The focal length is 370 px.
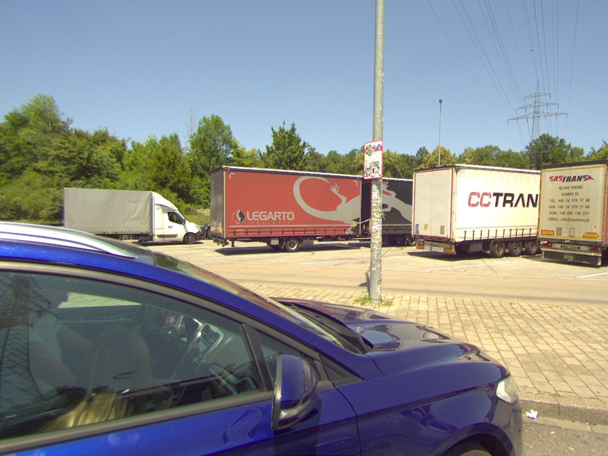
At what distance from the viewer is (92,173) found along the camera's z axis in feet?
128

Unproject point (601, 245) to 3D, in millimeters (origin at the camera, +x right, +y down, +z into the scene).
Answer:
(13765, 784, 16468)

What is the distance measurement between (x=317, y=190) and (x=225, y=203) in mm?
4925

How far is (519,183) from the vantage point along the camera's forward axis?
17404mm

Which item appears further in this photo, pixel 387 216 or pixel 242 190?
pixel 387 216

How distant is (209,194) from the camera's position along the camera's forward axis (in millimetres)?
19798

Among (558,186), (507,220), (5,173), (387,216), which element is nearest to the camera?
(558,186)

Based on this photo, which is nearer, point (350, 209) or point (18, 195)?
point (350, 209)

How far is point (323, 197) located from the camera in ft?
65.7

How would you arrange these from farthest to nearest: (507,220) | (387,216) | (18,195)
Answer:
(18,195), (387,216), (507,220)

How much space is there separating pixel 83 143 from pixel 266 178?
29.7m

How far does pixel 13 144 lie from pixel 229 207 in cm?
4083

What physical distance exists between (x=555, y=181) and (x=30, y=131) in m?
48.2

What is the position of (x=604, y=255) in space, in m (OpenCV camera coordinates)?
(14.08, 1.26, 16.68)

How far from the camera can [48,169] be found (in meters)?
38.1

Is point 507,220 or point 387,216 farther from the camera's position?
point 387,216

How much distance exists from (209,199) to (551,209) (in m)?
16.0

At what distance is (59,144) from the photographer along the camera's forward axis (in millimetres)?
38415

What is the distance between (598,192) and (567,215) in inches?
59.7

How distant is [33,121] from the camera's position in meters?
41.0

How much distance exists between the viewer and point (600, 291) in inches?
331

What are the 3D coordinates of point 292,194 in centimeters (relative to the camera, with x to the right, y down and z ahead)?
(-58, -161, 1908)

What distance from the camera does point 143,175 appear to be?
39.5m
